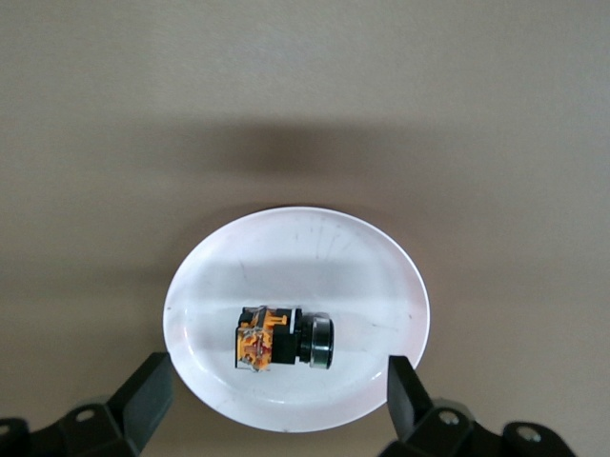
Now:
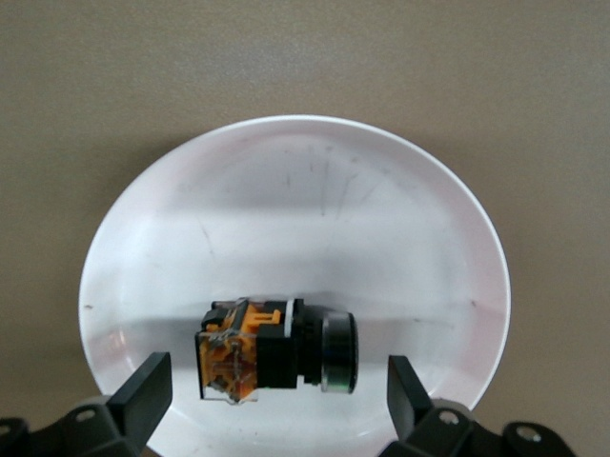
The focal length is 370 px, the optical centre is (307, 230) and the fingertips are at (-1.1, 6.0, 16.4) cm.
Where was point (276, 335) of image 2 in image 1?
[285, 332]
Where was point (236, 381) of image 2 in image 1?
[258, 358]
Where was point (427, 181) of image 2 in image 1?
[383, 242]
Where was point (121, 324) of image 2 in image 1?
[184, 318]
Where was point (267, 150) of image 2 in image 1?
[284, 219]
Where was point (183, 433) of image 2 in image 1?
[217, 390]
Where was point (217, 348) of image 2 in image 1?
[248, 338]
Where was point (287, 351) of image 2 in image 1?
[291, 342]
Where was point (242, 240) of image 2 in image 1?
[265, 270]
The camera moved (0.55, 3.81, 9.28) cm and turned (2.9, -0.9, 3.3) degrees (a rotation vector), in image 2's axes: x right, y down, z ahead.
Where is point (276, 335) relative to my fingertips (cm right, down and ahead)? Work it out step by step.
In image 1: (285, 332)
Lens distortion: small
Corrected for the turn = (285, 332) rotated by (-2.9, 0.9, -3.3) degrees = (297, 353)
Shift in x = 297 − 276 = 21 px
Pixels from centre = 297 − 307 = -10 px
Depth = (focal length × move right − pixels from centre × move ahead) / shift = (370 × 0.55 − (-10) × 9.28) / 21 = (203.5 − (-92.8)) / 21 = 296.3 / 21 = 14.1 cm
Right of the camera = (x − centre x) × depth / focal length = (276 − 307) × 14.1 / 370 = -1.2 cm
Down from the camera = (y − centre y) × depth / focal length = (335 − 230) × 14.1 / 370 = 4.0 cm
Offset = (right, down, depth) − fingertips = (-1.2, 4.0, 14.1) − (-1.1, 6.0, 16.4) = (-0.1, -2.0, -2.3) cm
Between the fingers? no
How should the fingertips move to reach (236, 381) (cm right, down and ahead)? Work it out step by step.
In image 1: (258, 358)
Lens distortion: small
Corrected for the turn = (258, 358) rotated by (-2.9, 0.9, -3.3) degrees = (271, 382)
Shift in x = 271 − 236 = 35 px
Pixels from centre = 271 − 307 = -36 px
Depth = (focal length × move right − pixels from centre × move ahead) / shift = (370 × 0.55 − (-36) × 9.28) / 35 = (203.5 − (-334.08)) / 35 = 537.58 / 35 = 15.4 cm
Right of the camera = (x − centre x) × depth / focal length = (236 − 307) × 15.4 / 370 = -3.0 cm
Down from the camera = (y − centre y) × depth / focal length = (381 − 230) × 15.4 / 370 = 6.3 cm
Offset = (right, down, depth) − fingertips = (-3.0, 6.3, 15.4) − (-1.1, 6.0, 16.4) = (-1.9, 0.3, -1.0) cm
Between the fingers? yes
